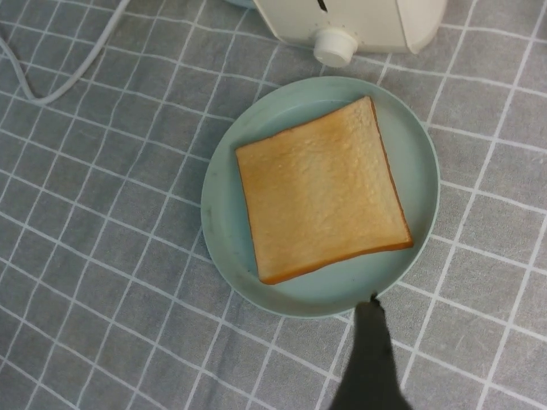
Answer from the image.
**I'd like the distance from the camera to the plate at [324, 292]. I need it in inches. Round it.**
15 inches

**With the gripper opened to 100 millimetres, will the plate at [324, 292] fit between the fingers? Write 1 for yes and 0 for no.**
0

